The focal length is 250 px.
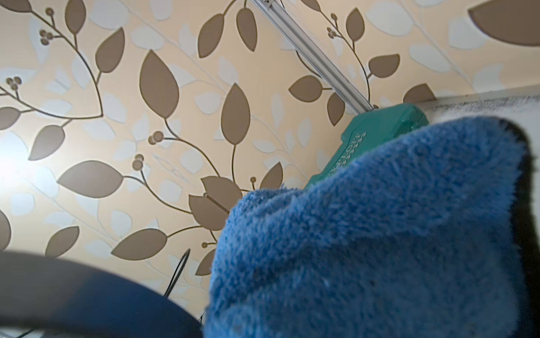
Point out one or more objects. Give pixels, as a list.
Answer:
- blade (59, 283)
- rag (384, 272)

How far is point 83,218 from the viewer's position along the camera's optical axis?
0.672 metres

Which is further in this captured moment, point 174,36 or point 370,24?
point 174,36

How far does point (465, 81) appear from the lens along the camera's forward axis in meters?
0.421

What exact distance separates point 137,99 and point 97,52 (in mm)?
135

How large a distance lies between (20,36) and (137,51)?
10.33 inches

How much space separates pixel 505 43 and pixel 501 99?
0.231 feet

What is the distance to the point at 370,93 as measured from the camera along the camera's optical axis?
25.79 inches

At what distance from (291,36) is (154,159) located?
0.481 m

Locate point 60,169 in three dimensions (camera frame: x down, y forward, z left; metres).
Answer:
(0.003, 0.647, 0.557)

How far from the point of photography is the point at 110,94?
0.643 meters

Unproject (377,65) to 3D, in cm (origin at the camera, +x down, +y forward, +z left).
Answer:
(-20.6, 54.9, -23.0)

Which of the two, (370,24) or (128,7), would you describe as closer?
(370,24)

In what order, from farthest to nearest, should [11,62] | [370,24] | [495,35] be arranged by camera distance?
[11,62], [370,24], [495,35]

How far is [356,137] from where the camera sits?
1.691 feet

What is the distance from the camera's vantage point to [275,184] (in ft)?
2.428

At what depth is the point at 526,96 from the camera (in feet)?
1.103

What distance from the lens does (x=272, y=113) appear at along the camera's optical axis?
0.711 m
